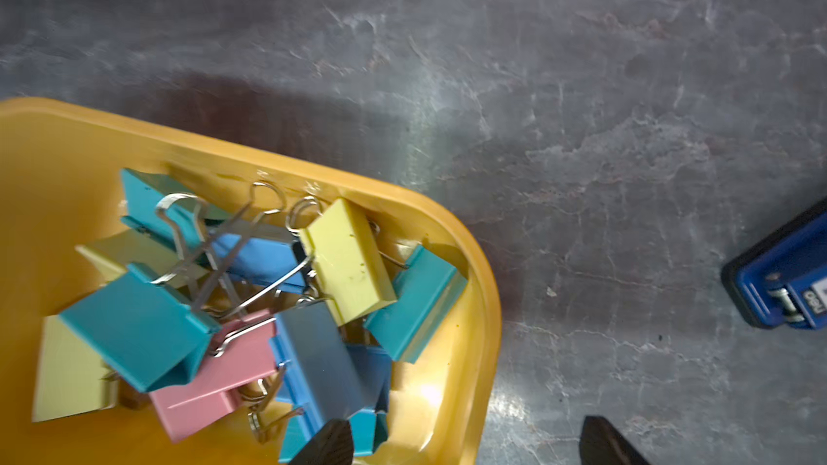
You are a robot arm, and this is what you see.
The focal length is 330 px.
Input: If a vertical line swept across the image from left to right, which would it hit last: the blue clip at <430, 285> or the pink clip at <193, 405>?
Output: the blue clip
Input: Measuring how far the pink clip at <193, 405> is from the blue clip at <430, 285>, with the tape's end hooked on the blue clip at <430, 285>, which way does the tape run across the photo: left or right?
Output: left
